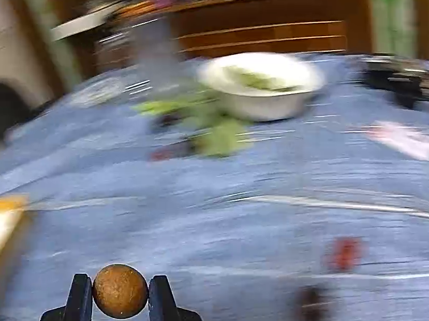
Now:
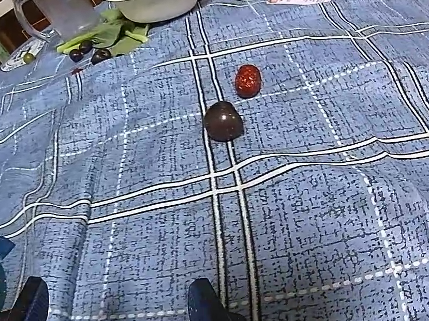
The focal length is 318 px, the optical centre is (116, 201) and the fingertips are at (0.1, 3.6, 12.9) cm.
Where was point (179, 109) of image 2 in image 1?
[263, 261]
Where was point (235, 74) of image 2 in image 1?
[330, 239]
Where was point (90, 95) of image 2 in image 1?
[168, 202]
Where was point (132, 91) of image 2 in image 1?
[215, 221]
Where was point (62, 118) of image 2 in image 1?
[132, 222]
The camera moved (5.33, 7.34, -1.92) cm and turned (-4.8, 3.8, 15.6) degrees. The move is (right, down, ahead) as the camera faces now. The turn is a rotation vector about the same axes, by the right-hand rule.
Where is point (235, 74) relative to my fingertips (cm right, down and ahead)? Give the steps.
In image 1: (330, 239)
Lens distortion: too large to triangulate
Estimated depth ≈ 22.2 cm
Right of the camera ≈ 9.4 cm
Down from the camera ≈ -10.0 cm
Offset = (right, down, depth) − fingertips = (9.4, -10.0, 22.2) − (0.1, 3.6, 12.9) = (9.3, -13.6, 9.3) cm
Between the fingers? no
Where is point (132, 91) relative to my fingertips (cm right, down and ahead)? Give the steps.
In image 1: (215, 221)
Lens distortion: small
Corrected for the turn = (215, 221) rotated by (4.8, -3.8, -15.6) degrees = (191, 170)
Shift in y = 170 − 91 = 79 px
Pixels from centre = 170 − 201 = -31 px
Depth = (focal length × move down − pixels from centre × move ahead) ÷ shift = (318 × 7.34 − (-31) × (-1.92)) ÷ 79 = (2334.12 − 59.52) ÷ 79 = 2274.6 ÷ 79 = 28.8 cm
Right of the camera ≈ 1.5 cm
Down from the camera ≈ -10.3 cm
Offset = (right, down, depth) − fingertips = (1.5, -10.3, 28.8) − (0.1, 3.6, 12.9) = (1.4, -13.9, 15.9) cm
Between the fingers? no
